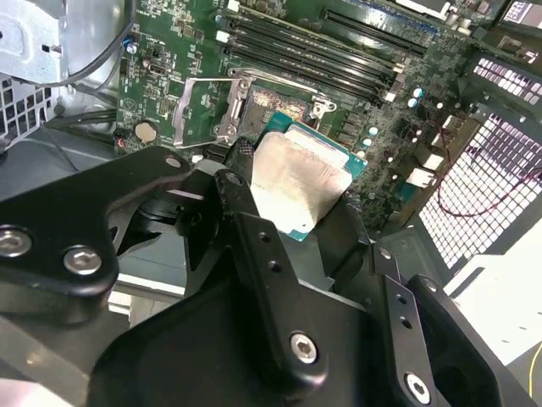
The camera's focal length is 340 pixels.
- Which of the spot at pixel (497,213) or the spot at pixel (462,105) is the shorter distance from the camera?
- Closer: the spot at pixel (497,213)
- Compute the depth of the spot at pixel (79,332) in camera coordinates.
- Maybe 58 millimetres.
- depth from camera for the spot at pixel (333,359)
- The depth is 71 millimetres.
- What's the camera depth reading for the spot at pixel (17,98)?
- 267 millimetres.
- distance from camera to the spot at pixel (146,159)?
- I'd say 97 millimetres.
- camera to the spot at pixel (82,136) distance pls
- The spot at pixel (82,136) sits about 348 millimetres away.
